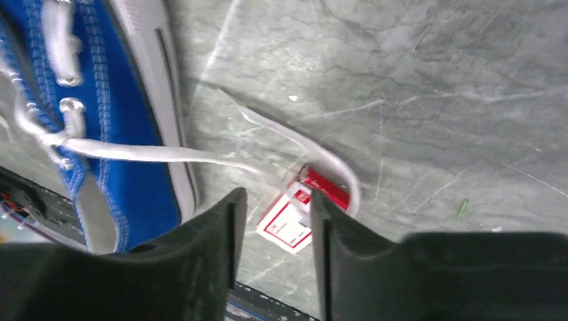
the spot at (510, 85) depth from viewpoint (cm)	11.5
measured distance the spot at (1, 131) to the spot at (510, 85) (cm)	46.8
farther from camera (the spot at (492, 44) vs the spot at (285, 263))	spot at (285, 263)
range to the spot at (29, 99) (cm)	14.9
